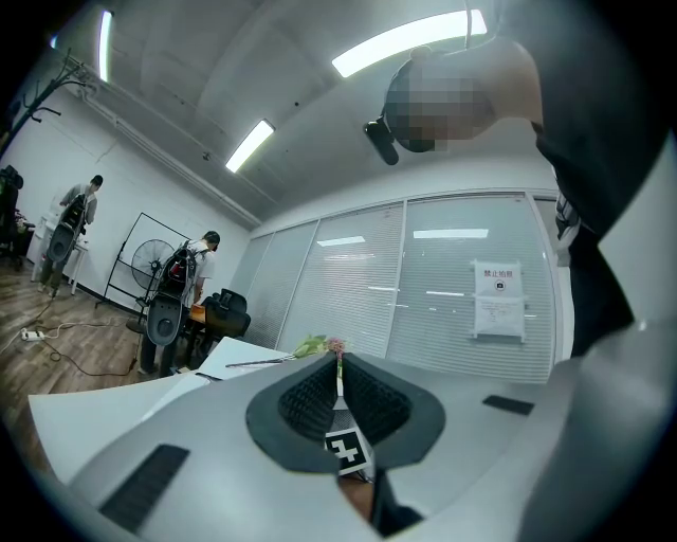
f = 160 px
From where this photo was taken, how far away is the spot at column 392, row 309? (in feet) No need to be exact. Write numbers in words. four feet
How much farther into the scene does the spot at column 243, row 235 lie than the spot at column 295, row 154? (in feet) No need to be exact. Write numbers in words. four feet
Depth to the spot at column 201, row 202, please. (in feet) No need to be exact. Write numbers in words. nine feet
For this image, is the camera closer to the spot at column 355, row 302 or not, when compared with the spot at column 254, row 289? yep
